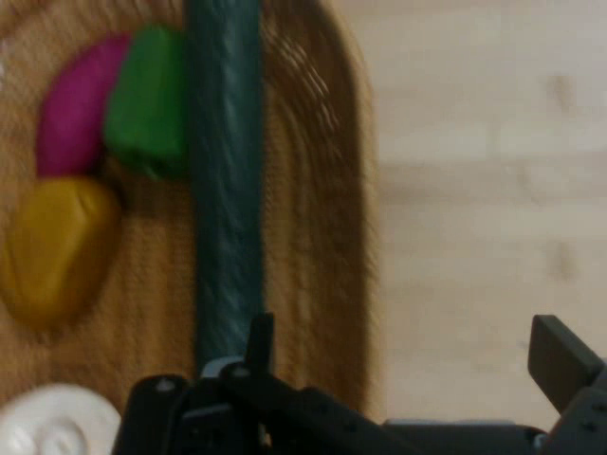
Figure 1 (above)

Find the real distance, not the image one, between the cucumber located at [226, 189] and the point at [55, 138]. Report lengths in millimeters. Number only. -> 142
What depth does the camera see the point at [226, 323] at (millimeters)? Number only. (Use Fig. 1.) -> 275
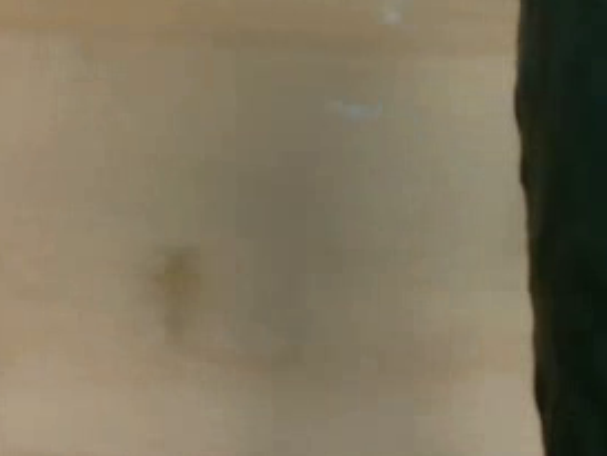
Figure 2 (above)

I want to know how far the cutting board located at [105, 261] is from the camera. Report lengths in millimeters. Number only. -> 303
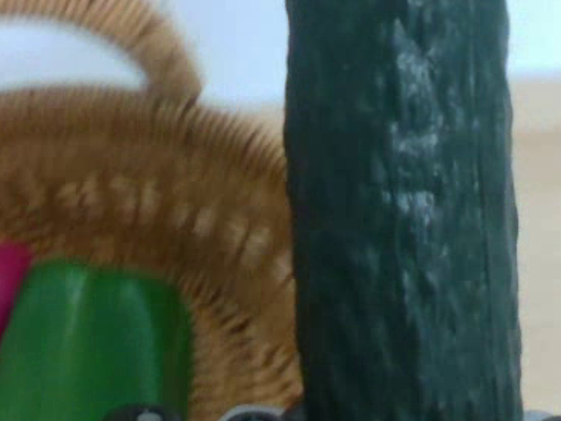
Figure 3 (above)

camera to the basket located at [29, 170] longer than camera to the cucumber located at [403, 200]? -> yes
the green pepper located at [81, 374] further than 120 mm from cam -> yes
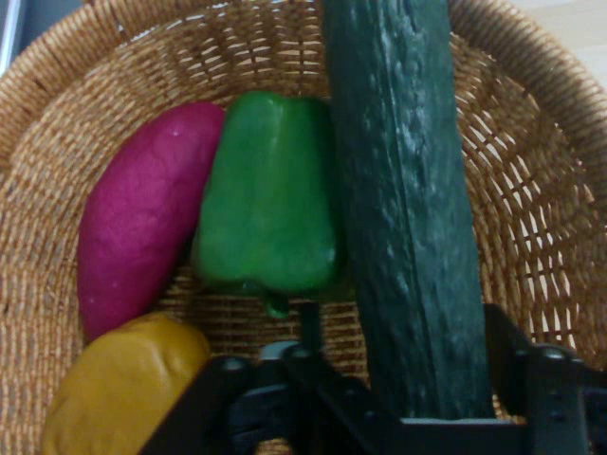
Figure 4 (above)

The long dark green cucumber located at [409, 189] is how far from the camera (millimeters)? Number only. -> 167
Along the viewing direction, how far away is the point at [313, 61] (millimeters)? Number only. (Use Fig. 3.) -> 126
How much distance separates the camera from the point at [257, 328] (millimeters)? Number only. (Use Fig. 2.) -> 296
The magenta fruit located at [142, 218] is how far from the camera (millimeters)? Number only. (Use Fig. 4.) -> 239
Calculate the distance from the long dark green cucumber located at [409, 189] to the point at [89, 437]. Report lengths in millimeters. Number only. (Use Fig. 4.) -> 150
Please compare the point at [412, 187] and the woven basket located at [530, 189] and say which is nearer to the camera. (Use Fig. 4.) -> point at [412, 187]
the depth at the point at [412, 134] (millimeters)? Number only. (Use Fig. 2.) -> 302
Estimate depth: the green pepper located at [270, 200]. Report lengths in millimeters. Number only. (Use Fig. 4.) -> 209
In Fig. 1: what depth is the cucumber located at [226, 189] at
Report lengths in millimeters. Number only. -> 274
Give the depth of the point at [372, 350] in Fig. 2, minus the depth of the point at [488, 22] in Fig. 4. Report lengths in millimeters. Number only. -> 92
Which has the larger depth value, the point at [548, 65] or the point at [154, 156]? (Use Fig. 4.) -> point at [154, 156]
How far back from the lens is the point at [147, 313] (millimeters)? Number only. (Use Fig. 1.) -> 358
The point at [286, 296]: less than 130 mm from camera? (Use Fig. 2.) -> no
